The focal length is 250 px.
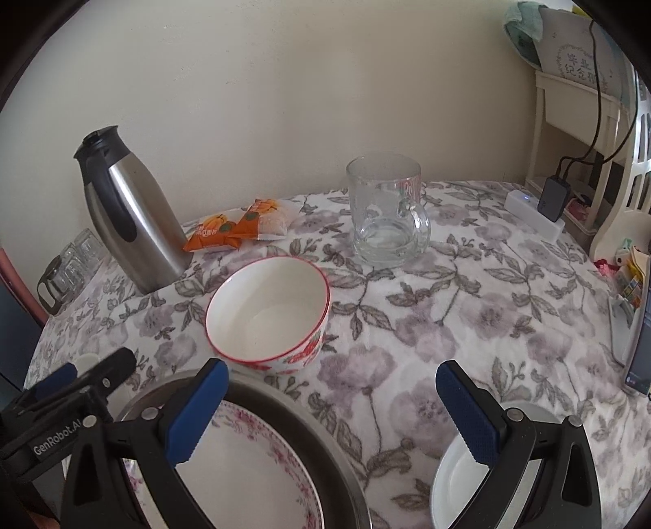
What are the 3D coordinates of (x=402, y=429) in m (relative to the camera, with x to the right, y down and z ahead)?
(0.058, 0.115, 0.172)

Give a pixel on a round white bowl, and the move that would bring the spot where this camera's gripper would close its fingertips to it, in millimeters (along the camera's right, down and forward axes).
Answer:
[459,479], offset (92, 102, -8)

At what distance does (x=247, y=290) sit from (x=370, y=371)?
14.3 centimetres

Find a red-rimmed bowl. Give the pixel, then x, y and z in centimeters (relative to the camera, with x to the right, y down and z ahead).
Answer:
[268, 309], at (-6.9, 2.5, 27.4)

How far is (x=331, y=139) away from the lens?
406mm

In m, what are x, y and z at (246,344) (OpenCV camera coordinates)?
(-0.088, 0.060, 0.249)

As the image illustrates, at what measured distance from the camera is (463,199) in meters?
0.375

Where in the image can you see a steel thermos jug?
(130, 215)

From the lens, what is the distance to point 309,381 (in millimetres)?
214

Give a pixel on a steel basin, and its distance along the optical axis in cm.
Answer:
(317,439), 13.2 cm

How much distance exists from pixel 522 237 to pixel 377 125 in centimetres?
31.8

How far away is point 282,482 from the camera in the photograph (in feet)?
0.428

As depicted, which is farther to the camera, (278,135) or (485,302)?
(278,135)

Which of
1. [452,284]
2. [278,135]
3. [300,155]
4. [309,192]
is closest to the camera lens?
[452,284]

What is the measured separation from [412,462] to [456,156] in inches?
20.74

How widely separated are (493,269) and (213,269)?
36.7 centimetres

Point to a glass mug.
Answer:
[387,212]

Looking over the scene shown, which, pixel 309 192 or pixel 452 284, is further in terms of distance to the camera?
pixel 309 192

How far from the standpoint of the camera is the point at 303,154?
1.396ft

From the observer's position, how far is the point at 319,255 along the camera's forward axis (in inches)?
12.63

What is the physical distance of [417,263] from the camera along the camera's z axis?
28.9cm

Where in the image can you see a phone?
(639, 346)

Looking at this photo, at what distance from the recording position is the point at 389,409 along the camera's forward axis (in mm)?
186
